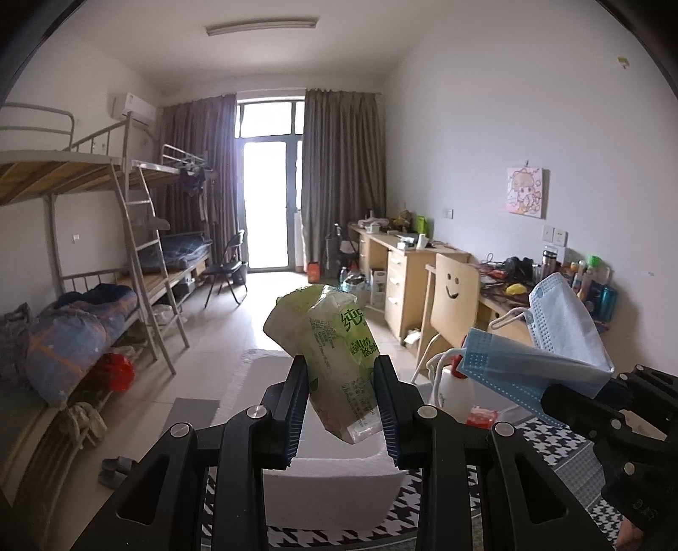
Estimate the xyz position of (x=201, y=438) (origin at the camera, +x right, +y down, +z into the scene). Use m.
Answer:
(-0.044, 0.045, 0.065)

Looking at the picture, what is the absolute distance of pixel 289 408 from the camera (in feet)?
0.267

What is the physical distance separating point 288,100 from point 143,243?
3.037m

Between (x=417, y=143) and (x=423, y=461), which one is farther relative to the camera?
(x=417, y=143)

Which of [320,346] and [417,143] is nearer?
[320,346]

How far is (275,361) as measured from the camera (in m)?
0.304

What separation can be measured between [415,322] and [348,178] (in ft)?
7.867

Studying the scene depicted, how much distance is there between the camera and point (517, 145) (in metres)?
1.140

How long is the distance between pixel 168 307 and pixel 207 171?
69.91 inches

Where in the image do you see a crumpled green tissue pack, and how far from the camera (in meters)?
(339, 365), 0.108 meters

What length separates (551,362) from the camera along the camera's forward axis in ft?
0.289

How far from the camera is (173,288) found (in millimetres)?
2460

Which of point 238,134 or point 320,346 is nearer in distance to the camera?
point 320,346

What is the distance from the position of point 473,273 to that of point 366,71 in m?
3.543

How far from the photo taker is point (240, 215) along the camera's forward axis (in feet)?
10.989

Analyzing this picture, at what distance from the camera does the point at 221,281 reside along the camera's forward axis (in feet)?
10.237

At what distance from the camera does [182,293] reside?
2.552 metres

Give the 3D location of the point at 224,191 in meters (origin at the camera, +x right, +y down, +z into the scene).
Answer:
(-1.563, -1.396, 3.071)
